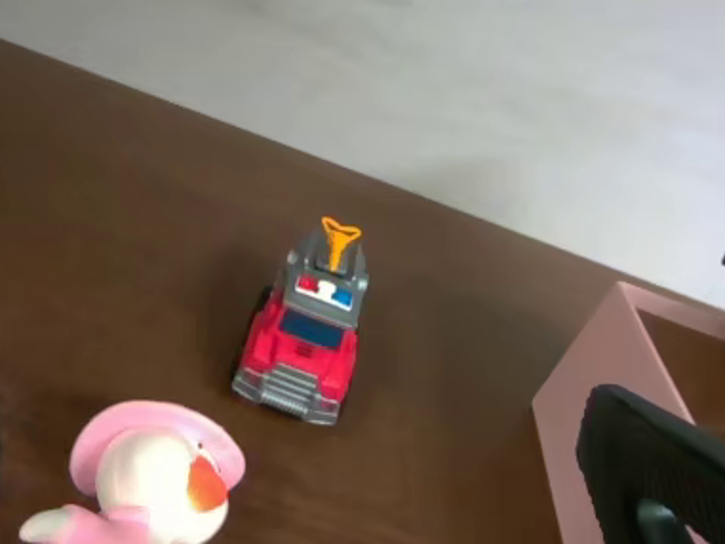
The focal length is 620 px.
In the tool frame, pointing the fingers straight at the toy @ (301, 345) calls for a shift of 0.2 in right and 5.1 in down.
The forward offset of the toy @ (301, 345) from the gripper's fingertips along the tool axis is 7.0 in.
